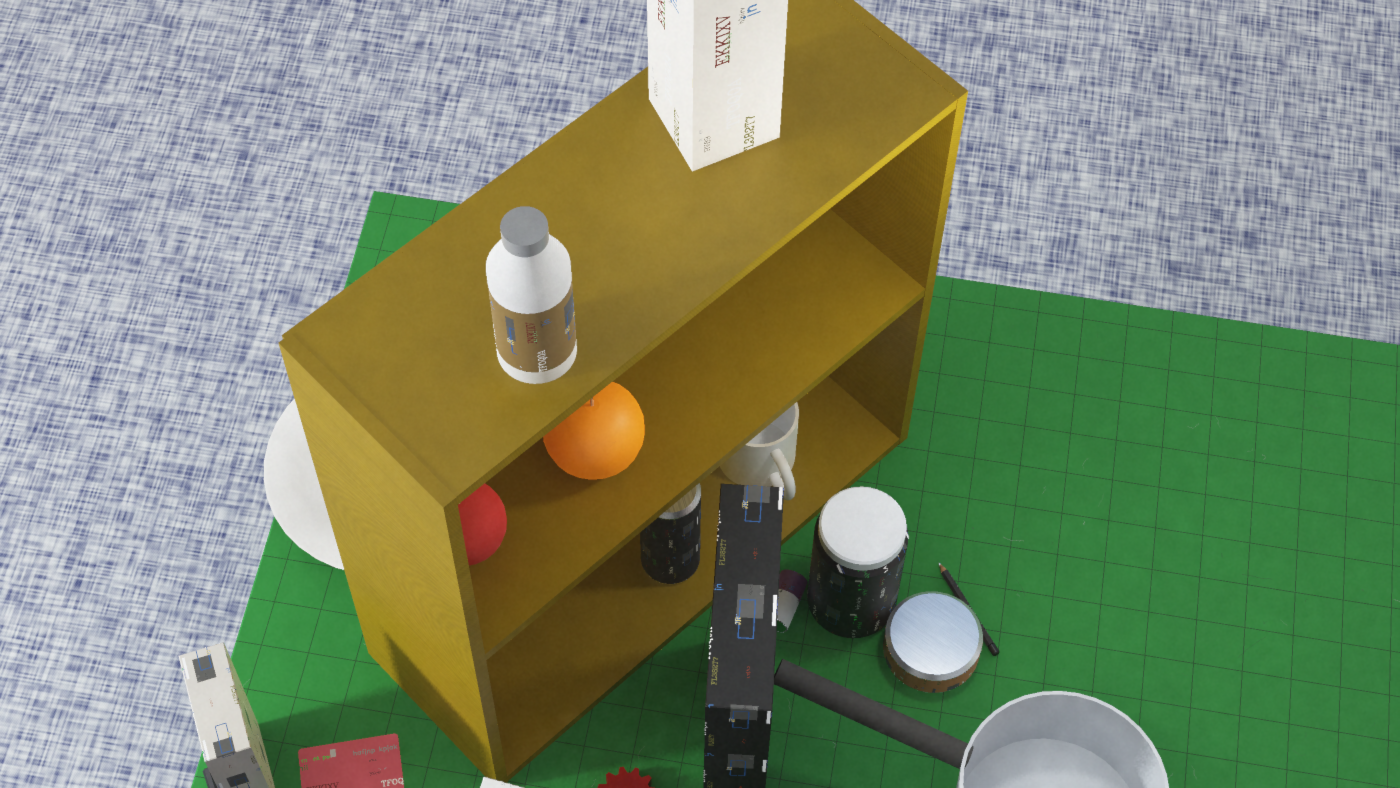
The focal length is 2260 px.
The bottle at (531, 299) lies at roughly 1.44m from the camera.
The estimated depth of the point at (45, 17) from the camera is 3.14m.
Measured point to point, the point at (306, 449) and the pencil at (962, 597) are 0.61m apart.
